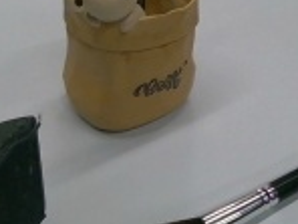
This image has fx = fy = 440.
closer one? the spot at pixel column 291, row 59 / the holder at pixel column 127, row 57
the holder at pixel column 127, row 57
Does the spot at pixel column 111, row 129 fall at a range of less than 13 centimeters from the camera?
no
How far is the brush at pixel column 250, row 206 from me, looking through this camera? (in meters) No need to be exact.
roughly 0.22 meters
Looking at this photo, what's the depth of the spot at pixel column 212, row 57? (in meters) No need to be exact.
roughly 0.34 meters
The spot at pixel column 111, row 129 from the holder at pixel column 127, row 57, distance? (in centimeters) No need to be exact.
roughly 5 centimeters
